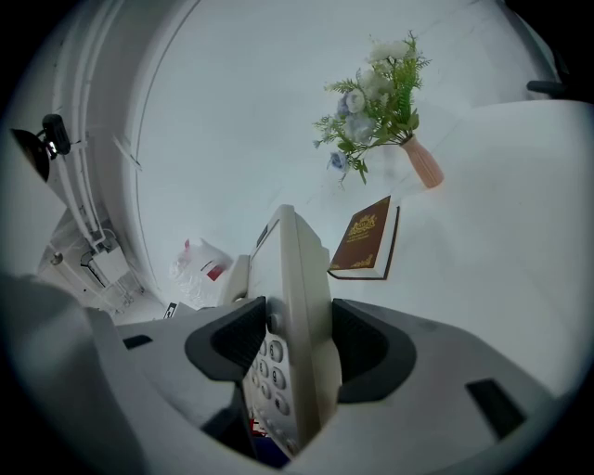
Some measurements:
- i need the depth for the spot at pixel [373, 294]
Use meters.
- 0.244 meters
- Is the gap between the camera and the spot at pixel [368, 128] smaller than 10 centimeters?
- nope
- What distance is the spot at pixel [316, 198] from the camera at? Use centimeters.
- 50.5 centimeters
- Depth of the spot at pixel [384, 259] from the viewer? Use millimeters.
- 254 millimeters
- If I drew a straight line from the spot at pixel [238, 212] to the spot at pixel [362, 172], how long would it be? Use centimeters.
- 54.9 centimeters
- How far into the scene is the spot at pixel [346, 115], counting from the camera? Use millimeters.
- 213 millimeters
